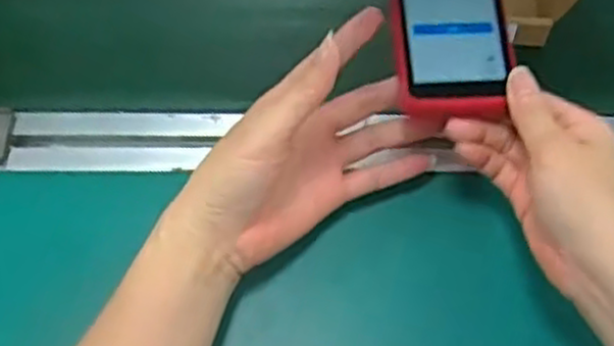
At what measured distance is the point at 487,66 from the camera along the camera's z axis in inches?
16.57

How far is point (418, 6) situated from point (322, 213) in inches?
4.94

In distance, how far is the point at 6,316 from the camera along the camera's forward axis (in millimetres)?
435

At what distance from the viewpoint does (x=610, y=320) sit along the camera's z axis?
351mm

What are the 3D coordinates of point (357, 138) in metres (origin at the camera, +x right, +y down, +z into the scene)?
(0.029, -0.020, 0.448)

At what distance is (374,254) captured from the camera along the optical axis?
437mm

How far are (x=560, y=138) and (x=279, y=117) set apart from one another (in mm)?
135

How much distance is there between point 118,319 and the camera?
1.228ft

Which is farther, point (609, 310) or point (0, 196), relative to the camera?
point (0, 196)

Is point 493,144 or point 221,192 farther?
point 493,144

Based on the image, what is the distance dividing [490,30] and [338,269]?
156 mm

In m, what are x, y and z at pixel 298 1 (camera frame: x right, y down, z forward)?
(-0.005, -0.122, 0.575)

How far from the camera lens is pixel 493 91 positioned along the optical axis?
42.0 centimetres

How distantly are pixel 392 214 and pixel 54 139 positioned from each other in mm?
209

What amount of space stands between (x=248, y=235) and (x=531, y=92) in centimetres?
16.4

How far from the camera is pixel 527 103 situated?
400 millimetres

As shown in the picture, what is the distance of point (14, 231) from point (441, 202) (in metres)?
0.240

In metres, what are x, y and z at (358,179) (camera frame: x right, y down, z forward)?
(0.029, 0.003, 0.447)

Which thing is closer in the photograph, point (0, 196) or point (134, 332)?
point (134, 332)

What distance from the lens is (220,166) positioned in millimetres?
385

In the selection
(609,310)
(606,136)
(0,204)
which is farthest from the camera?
(0,204)

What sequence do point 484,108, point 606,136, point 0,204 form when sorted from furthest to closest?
point 0,204 → point 484,108 → point 606,136

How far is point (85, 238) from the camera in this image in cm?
46.6
